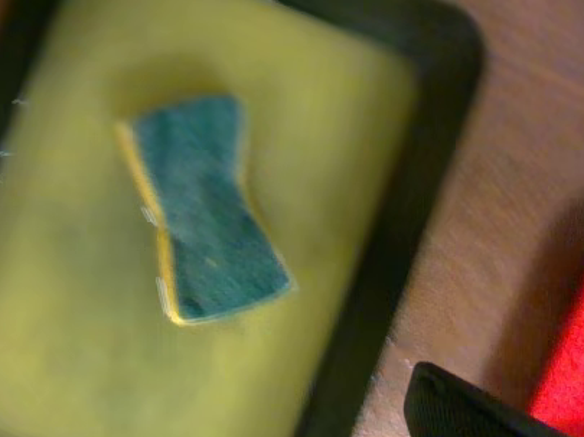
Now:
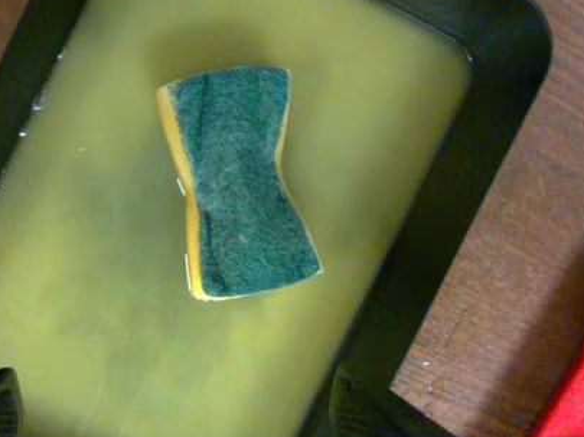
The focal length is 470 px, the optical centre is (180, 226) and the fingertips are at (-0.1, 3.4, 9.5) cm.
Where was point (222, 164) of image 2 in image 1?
[187, 193]
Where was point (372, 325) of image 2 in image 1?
[350, 332]
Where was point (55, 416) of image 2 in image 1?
out of view
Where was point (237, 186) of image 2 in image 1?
[202, 213]
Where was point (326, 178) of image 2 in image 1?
[291, 195]
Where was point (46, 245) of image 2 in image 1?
[23, 286]
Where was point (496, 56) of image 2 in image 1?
[439, 65]
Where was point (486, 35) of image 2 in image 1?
[427, 45]
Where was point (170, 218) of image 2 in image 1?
[142, 246]
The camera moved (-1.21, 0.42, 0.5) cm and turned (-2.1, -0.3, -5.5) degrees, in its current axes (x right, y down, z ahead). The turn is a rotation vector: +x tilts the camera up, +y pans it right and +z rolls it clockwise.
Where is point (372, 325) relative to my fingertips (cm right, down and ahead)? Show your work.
Same point in image 1: (350, 332)
Lens distortion: small
Corrected for the turn = (350, 332) rotated by (2.1, 0.3, 5.5) degrees = (341, 330)
Disparity in x = 341 − 372 = -31 px
Pixels from centre = 341 − 180 = 161 px
Depth = (focal length × move right − pixels from centre × move ahead) ÷ disparity = (470 × (-1.21) − 161 × 0.5) ÷ (-31) = (-568.7 − 80.5) ÷ (-31) = -649.2 ÷ (-31) = 20.9 cm
Right of the camera = (x − centre x) × depth ÷ focal length = (372 − 180) × 20.9 ÷ 470 = 8.5 cm
Down from the camera = (y − centre y) × depth ÷ focal length = (325 − 226) × 20.9 ÷ 470 = 4.4 cm
From the fingertips = (right, down, depth) − fingertips = (8.5, 4.4, 20.9) − (-0.1, 3.4, 9.5) = (8.6, 1.0, 11.4) cm
Would the fingertips close on that exact spot? no
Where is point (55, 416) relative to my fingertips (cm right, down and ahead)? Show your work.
Same point in image 1: out of view, so can't triangulate
Depth by eye ≈ 21.4 cm
Right of the camera = (x − centre x) × depth ÷ focal length = (55 − 180) × 21.4 ÷ 470 = -5.7 cm
Down from the camera = (y − centre y) × depth ÷ focal length = (416 − 226) × 21.4 ÷ 470 = 8.7 cm
From the fingertips = (right, down, depth) − fingertips = (-5.7, 8.7, 21.4) − (-0.1, 3.4, 9.5) = (-5.6, 5.3, 11.9) cm
Would the fingertips close on that exact spot? no
